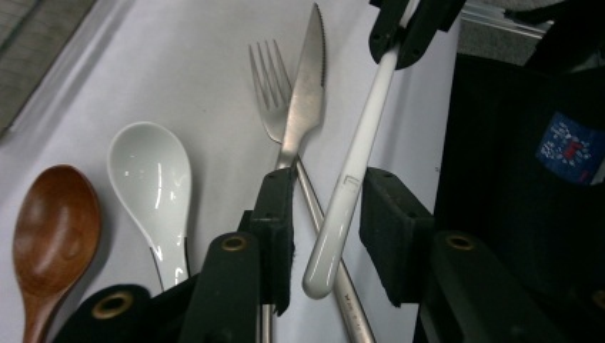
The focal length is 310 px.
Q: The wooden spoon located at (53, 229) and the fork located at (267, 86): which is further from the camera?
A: the fork
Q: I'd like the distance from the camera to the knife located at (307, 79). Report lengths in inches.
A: 8.0 inches
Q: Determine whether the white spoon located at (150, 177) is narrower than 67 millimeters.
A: yep
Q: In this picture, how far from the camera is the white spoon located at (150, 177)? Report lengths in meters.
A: 0.170 meters
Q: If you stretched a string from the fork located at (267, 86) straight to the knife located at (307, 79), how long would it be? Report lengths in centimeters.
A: 2.8 centimeters
